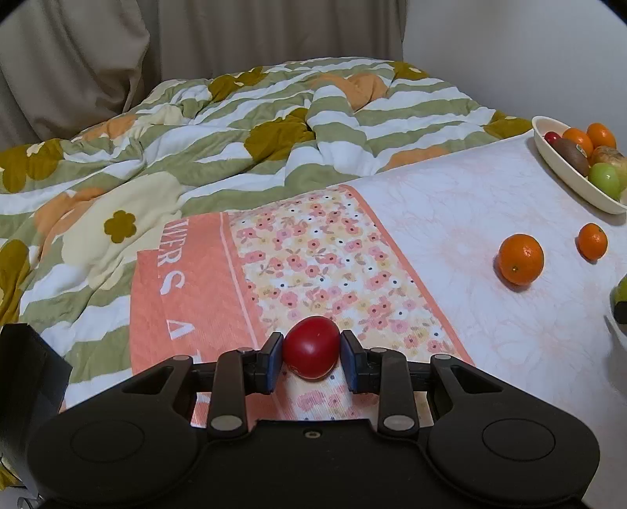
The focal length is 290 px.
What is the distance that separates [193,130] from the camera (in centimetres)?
61.3

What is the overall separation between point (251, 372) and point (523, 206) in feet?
0.933

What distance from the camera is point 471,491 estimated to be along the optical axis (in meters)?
0.036

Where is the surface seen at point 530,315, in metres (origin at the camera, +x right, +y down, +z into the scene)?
(0.158, 0.031, 0.171)

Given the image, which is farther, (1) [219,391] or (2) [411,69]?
(2) [411,69]

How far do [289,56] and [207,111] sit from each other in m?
0.615

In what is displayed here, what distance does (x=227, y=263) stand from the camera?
20.2cm

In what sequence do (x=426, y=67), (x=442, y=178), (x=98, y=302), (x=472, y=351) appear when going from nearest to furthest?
(x=472, y=351)
(x=442, y=178)
(x=98, y=302)
(x=426, y=67)

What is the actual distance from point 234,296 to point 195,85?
0.986 metres

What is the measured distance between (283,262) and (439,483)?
0.574 ft

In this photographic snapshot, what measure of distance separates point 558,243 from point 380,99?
720 millimetres

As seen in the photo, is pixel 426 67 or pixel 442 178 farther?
pixel 426 67

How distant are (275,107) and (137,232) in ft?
1.565

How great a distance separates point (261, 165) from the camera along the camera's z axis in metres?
0.572

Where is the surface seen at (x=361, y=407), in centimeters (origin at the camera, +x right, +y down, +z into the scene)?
(2.6, 7.4, 14.9)

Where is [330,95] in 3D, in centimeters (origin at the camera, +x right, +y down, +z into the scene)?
(4.1, -44.8, 64.2)

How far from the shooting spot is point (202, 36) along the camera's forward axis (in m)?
0.829

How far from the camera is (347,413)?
147 millimetres

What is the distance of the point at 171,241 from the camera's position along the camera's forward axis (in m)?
0.232

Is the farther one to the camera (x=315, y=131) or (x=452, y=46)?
(x=452, y=46)

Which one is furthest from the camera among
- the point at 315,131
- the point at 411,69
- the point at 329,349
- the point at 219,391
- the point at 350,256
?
the point at 411,69

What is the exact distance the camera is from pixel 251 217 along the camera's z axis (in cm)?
23.1

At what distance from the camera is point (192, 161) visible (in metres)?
0.557
